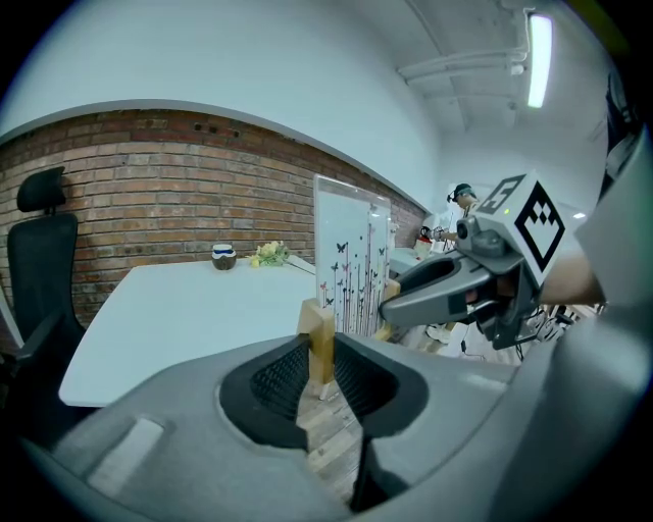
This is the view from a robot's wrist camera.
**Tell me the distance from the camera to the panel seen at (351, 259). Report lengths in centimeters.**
That's 12.4 cm.

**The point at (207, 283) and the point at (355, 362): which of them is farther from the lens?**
That would be the point at (207, 283).

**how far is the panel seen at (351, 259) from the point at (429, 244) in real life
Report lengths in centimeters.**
Around 177.8 cm.

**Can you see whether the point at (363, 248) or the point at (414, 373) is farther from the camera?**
The point at (363, 248) is deeper.

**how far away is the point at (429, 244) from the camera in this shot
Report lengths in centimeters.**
The point at (429, 244) sits about 149.2 cm away.

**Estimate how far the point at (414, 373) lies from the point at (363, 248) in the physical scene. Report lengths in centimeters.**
Roughly 9.7 cm.

